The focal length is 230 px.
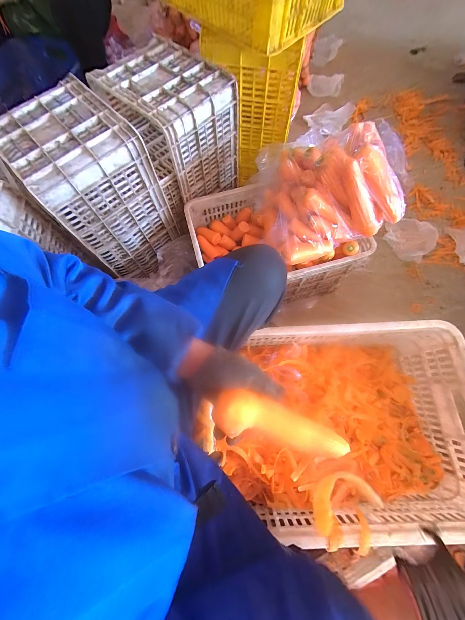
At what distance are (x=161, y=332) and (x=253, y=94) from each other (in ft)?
2.797

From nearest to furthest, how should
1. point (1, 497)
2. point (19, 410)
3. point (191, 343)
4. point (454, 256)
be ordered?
point (1, 497)
point (19, 410)
point (191, 343)
point (454, 256)

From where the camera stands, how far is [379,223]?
58.8 centimetres

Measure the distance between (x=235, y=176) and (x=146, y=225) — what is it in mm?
397

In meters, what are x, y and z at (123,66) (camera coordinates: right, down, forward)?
(-0.309, -0.690, 0.660)

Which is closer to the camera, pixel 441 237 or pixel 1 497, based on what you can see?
pixel 1 497

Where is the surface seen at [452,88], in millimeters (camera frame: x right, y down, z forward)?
(1197, -1206, 1266)

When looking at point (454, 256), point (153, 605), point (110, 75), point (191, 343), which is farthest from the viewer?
point (454, 256)

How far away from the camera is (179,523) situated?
0.631 feet

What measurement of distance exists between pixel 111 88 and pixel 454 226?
139.5 cm

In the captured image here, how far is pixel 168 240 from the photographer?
83.5 centimetres

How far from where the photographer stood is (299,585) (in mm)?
254

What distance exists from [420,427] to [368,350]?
9.53 inches

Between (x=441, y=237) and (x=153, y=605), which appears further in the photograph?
(x=441, y=237)

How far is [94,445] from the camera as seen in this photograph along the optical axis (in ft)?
0.573

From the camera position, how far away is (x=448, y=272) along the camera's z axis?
3.187 feet

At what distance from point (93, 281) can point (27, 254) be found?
0.076 metres

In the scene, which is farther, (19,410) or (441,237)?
(441,237)

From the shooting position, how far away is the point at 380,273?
0.962 m

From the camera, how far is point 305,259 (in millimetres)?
629

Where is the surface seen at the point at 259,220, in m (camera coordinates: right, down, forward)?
(0.088, -0.294, 0.771)

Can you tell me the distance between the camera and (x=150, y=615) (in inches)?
6.64

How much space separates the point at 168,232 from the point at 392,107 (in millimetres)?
1434
